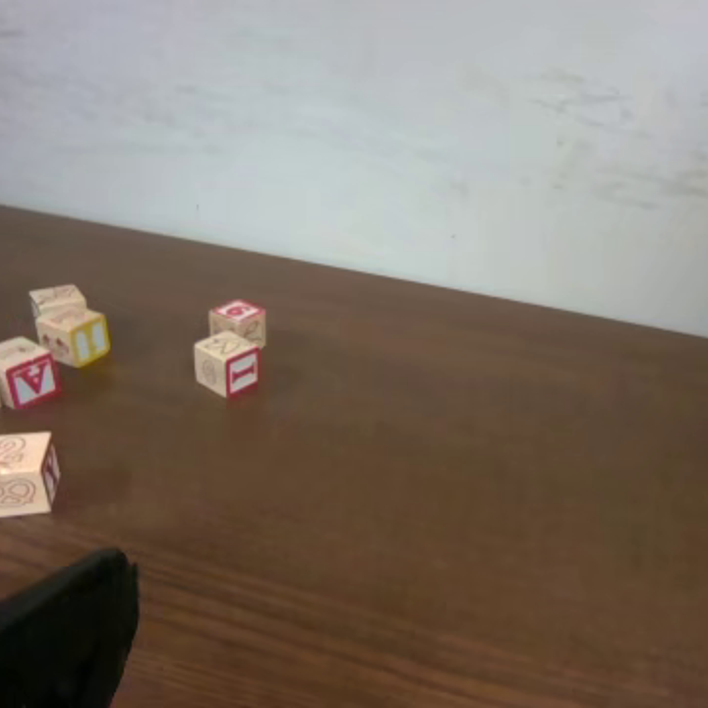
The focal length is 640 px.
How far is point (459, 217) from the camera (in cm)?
60.7
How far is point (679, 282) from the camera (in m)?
0.599
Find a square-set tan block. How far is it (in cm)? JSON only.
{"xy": [16, 472], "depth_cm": 30.3}
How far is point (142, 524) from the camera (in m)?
0.322
